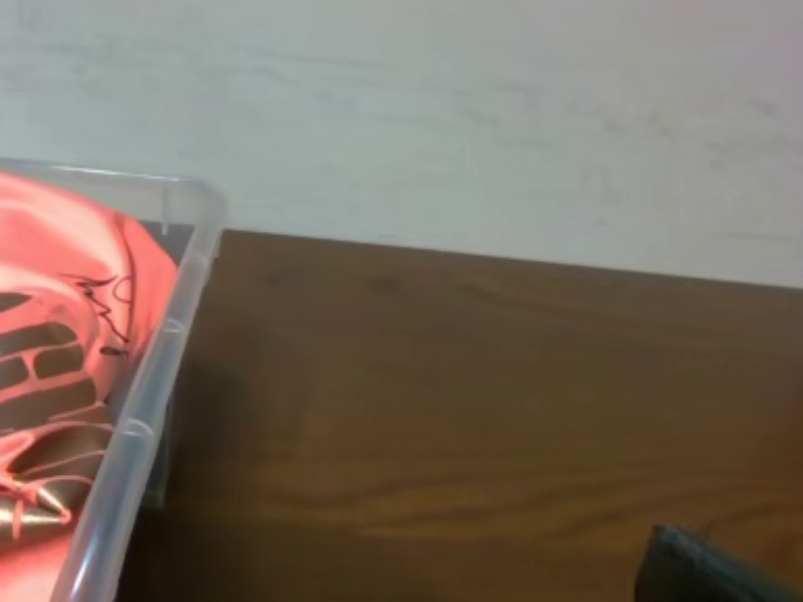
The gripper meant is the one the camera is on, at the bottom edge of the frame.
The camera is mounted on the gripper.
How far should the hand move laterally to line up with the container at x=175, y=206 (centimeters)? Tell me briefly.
Roughly 7 centimetres to the left for the container at x=175, y=206.
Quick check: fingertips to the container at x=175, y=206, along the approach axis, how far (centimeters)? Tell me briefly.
25 centimetres more.
